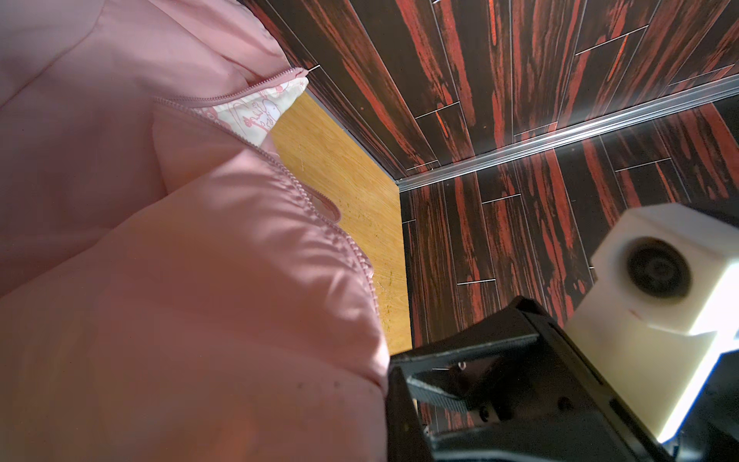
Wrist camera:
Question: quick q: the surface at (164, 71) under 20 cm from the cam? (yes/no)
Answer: No

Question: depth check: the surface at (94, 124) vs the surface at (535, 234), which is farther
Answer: The surface at (535, 234)

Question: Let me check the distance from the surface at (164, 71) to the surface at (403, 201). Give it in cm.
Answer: 77.0 cm

